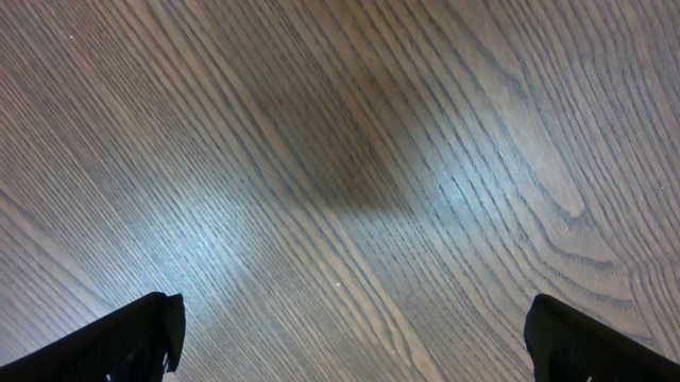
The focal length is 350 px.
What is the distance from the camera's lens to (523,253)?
0.207m

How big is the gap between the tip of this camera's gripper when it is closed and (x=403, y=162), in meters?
0.120

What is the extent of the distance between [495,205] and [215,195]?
0.546 feet

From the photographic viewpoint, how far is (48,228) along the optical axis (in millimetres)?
220

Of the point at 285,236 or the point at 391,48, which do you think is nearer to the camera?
the point at 391,48

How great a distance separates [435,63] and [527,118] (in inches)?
2.34

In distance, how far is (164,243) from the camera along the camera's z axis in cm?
21.8

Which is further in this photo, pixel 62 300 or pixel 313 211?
pixel 62 300

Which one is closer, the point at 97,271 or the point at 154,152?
the point at 154,152

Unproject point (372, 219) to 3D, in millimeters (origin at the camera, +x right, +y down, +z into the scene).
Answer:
(18, 16, 207)

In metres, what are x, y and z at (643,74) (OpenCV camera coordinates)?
(0.159, -0.062, 0.179)

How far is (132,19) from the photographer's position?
0.185m

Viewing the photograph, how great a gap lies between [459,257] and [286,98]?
0.456 ft

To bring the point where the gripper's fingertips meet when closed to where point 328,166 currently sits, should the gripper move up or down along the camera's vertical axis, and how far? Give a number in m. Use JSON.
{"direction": "up", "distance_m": 0.049}

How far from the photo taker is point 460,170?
19.7 cm

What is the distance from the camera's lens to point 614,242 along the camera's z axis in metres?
0.203

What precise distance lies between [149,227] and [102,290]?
0.060 m

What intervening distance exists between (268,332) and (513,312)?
0.524ft

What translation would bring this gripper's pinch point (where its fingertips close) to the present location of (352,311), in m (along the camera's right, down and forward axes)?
(0.008, 0.044, 0.128)

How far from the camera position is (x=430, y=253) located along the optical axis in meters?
0.210

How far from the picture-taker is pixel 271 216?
0.687 ft

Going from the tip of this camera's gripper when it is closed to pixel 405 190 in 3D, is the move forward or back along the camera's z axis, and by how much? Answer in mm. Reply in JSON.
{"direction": "forward", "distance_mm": 106}

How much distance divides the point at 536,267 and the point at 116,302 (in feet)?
0.896

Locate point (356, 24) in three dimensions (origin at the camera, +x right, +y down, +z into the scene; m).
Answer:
(0.008, -0.088, 0.180)

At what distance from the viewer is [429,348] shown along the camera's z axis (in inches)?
8.94
